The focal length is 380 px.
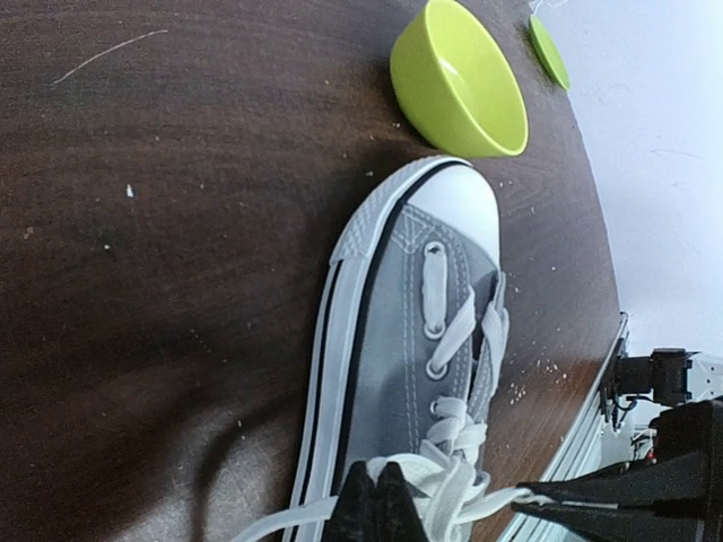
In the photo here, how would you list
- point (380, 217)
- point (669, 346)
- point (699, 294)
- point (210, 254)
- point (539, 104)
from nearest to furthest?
point (210, 254), point (380, 217), point (539, 104), point (699, 294), point (669, 346)

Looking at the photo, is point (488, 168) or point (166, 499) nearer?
point (166, 499)

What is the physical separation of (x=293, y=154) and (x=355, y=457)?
131 mm

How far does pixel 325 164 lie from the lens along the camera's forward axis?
0.577 ft

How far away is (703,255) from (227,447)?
2.642 ft

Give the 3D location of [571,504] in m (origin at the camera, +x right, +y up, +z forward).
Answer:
(0.075, -0.083, 0.112)

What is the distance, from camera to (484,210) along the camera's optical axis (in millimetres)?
185

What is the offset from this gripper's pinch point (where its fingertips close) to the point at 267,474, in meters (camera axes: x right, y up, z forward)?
(-0.042, -0.023, 0.041)

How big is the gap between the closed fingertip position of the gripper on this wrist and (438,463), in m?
0.031

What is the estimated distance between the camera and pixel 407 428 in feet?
0.449

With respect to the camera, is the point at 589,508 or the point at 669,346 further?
the point at 669,346

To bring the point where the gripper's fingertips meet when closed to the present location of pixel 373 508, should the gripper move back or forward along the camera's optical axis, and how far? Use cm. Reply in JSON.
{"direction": "back", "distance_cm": 1.9}

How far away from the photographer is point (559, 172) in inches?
17.69

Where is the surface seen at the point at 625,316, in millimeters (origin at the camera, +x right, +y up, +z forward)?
(526, -71, 666)

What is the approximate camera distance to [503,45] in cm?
39.4

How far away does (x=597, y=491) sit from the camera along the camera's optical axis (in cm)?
10.9

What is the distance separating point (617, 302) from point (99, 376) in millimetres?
769

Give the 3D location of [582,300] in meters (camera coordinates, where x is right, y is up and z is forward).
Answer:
(0.272, -0.024, 0.439)

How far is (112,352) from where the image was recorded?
0.338 ft

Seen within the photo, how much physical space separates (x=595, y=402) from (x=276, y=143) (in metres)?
0.520

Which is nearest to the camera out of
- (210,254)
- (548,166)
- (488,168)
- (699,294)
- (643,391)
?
(210,254)

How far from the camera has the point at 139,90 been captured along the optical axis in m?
0.115

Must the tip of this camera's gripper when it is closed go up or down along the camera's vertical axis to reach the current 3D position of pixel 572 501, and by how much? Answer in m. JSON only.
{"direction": "down", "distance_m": 0.029}

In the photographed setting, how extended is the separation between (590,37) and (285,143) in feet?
2.524

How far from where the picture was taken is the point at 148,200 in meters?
0.117

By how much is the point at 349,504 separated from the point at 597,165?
2.591ft
